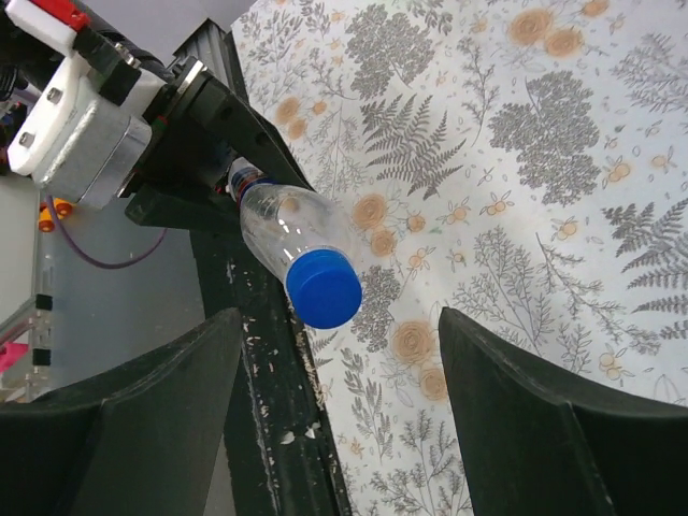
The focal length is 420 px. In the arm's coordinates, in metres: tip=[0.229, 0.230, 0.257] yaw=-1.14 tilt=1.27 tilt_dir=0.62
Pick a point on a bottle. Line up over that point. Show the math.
Bottle: pixel (295, 230)
Spot straight below the gripper: (493, 373)
Offset right in the picture: about -0.038 m
Offset up in the picture: about 0.049 m
Picture right, in the arm's axes = (cos(yaw), sin(yaw)) = (cos(-1.14), sin(-1.14)) = (0.418, -0.909)
Picture up, in the arm's axes = (-sin(yaw), cos(yaw)) = (0.909, 0.418)
Move = offset right * picture right + offset up * picture up = -0.038 * (0.418, -0.909) + 0.049 * (0.909, 0.418) = (0.029, 0.055) m
New position = tip + move = (0.229, 0.230) + (0.029, 0.055) = (0.258, 0.285) m
Length of the move = sqrt(0.029^2 + 0.055^2) = 0.062 m
Lined up before the move (within 0.02 m)? 0.062 >= 0.02, so no
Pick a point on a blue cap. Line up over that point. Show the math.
Blue cap: pixel (324, 285)
Spot straight below the gripper: (493, 373)
Offset right in the picture: about -0.016 m
Offset up in the picture: about 0.017 m
Picture right, in the arm's axes = (cos(yaw), sin(yaw)) = (cos(-1.14), sin(-1.14)) = (0.418, -0.909)
Picture up, in the arm's axes = (-sin(yaw), cos(yaw)) = (0.909, 0.418)
Move = offset right * picture right + offset up * picture up = -0.016 * (0.418, -0.909) + 0.017 * (0.909, 0.418) = (0.009, 0.022) m
New position = tip + move = (0.229, 0.230) + (0.009, 0.022) = (0.238, 0.252) m
Length of the move = sqrt(0.009^2 + 0.022^2) = 0.024 m
Lined up before the move (within 0.02 m)? 0.024 >= 0.02, so no
